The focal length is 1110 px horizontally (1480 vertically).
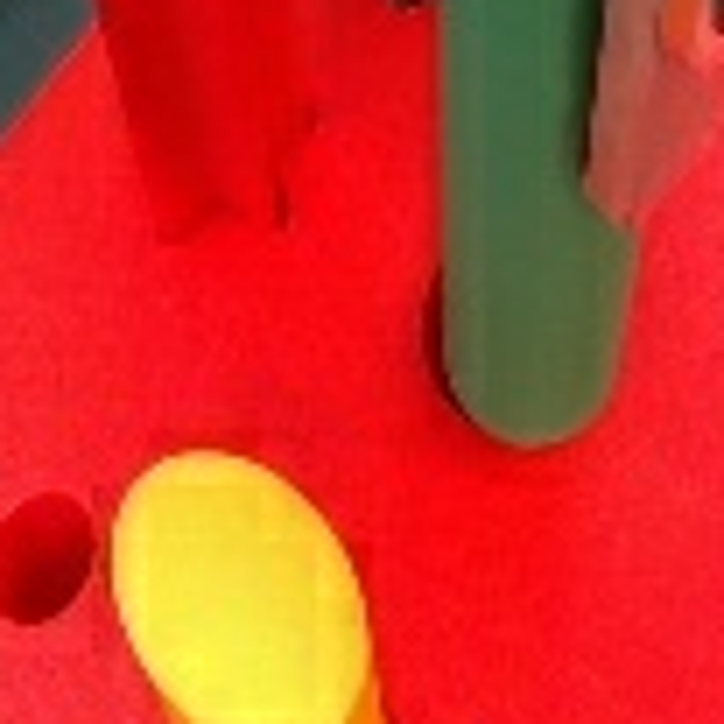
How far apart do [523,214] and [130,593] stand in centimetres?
6.4

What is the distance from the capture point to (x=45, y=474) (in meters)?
0.197

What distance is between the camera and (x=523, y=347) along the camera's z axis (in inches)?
6.71

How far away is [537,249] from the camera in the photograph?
15.5 centimetres

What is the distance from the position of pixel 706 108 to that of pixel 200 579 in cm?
7.5

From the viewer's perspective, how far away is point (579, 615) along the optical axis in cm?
17.8

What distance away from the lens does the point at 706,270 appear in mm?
202

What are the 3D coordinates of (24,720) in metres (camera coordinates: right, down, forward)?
(-0.052, 0.042, 0.179)

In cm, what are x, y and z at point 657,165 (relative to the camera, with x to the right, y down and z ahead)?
(3.7, -1.8, 13.3)

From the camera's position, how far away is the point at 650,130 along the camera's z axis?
0.416ft

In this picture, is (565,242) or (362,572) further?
(362,572)

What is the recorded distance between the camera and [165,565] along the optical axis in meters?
0.133

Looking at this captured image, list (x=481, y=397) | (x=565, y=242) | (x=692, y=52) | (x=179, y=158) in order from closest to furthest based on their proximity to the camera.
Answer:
(x=692, y=52) < (x=565, y=242) < (x=481, y=397) < (x=179, y=158)

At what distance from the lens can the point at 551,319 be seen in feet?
0.542

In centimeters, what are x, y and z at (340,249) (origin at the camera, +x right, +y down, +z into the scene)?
(-0.4, -1.6, 21.1)

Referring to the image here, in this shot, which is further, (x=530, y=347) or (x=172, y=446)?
(x=172, y=446)

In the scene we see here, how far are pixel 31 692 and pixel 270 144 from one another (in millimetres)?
81

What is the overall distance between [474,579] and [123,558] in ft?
0.223

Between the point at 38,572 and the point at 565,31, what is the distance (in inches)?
4.90

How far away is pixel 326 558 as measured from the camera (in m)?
0.131

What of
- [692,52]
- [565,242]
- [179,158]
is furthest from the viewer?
[179,158]

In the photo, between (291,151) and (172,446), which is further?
(291,151)

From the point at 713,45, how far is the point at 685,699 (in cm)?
8.8
